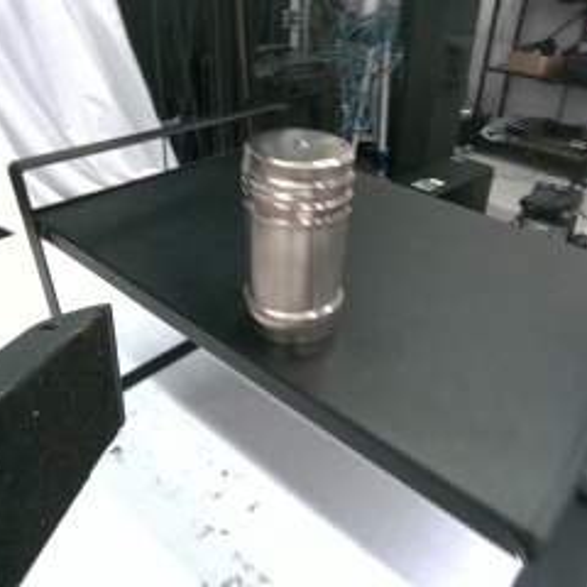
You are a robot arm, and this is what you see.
the metal cylinder at (x=294, y=233) overall length (m) = 0.09
the metal cylinder at (x=294, y=233) z distance from camera (m) = 0.19
the metal cylinder at (x=294, y=233) physical width (m) = 0.04
